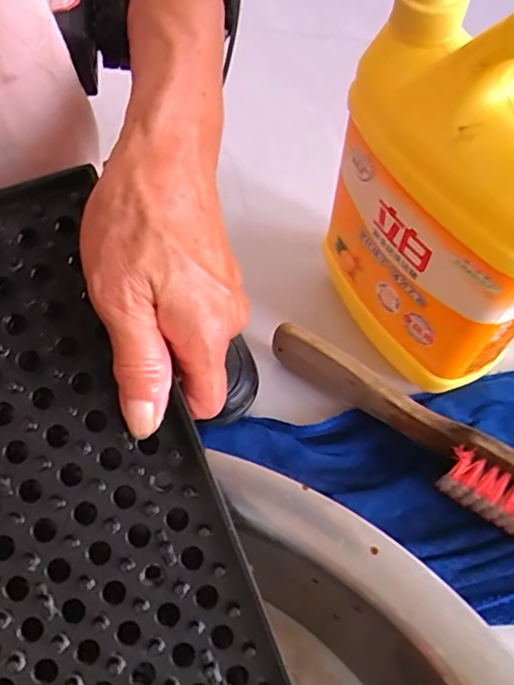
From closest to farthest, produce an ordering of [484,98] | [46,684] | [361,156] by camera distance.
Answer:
[46,684] < [484,98] < [361,156]

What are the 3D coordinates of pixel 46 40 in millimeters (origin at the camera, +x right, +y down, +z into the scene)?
(-79, -112, 198)

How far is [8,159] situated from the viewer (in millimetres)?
238

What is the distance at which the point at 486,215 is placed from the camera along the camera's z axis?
8.96 inches

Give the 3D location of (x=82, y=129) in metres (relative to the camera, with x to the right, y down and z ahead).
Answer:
(-0.079, -0.095, 0.237)

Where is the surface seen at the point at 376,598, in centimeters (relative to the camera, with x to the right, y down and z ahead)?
(4.8, 10.4, 21.1)

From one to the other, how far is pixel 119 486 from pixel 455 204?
190 mm

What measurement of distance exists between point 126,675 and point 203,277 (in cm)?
15.4

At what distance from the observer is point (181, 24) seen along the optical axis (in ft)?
0.638

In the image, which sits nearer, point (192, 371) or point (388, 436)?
point (192, 371)

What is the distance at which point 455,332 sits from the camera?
0.958 ft

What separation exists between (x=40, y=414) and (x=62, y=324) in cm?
3.7

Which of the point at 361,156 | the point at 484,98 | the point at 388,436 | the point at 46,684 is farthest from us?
the point at 388,436

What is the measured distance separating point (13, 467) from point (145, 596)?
0.235 feet

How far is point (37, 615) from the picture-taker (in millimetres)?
195

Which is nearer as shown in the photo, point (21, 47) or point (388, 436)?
point (21, 47)

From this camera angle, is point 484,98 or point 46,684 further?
point 484,98

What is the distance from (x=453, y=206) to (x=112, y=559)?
21.1 centimetres

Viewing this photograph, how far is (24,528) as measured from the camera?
0.200m

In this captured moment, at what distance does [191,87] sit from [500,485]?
0.856ft

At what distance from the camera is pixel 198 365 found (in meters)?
0.204

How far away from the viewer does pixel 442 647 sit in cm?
19.9

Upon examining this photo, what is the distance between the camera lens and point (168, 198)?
189 mm
